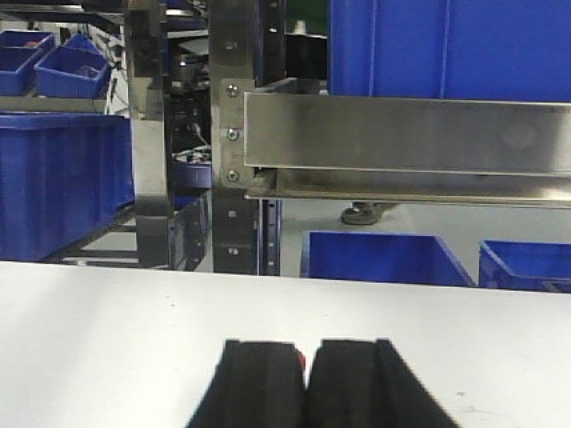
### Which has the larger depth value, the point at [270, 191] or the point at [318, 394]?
point at [270, 191]

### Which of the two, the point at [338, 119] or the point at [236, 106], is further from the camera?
point at [236, 106]

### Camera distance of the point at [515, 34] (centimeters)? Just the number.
60.5

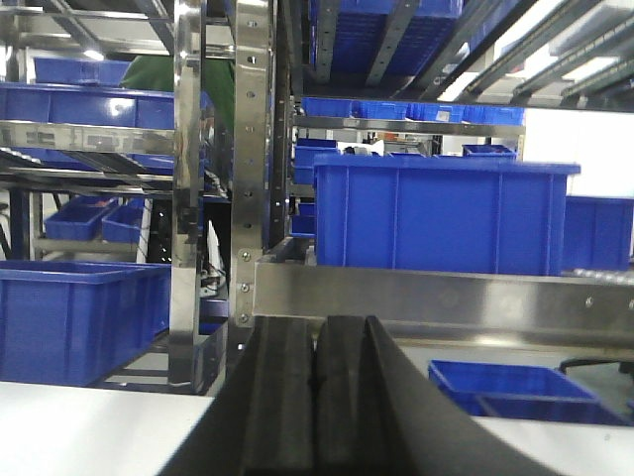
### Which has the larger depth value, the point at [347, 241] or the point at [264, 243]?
point at [264, 243]

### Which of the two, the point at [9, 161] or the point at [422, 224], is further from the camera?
point at [9, 161]

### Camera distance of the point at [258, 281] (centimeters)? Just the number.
64.4

